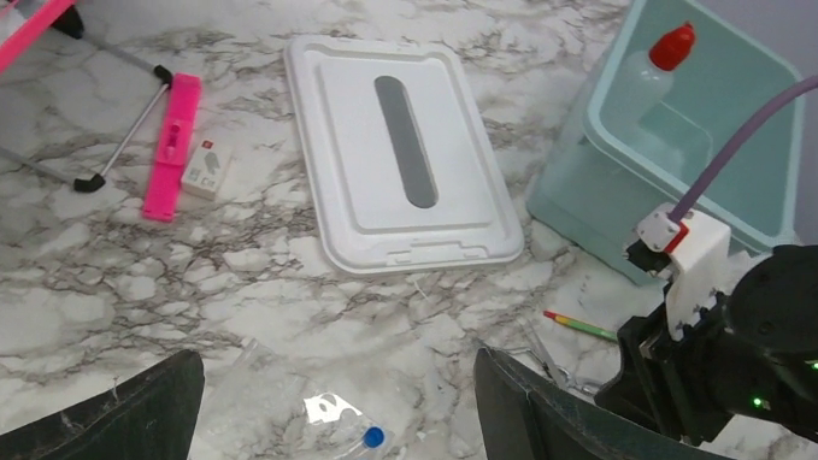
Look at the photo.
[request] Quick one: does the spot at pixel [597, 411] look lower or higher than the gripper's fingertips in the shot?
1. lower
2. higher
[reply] 1
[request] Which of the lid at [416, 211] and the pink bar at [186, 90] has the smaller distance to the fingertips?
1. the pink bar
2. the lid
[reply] 2
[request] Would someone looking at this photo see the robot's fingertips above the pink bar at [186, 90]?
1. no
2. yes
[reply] 1
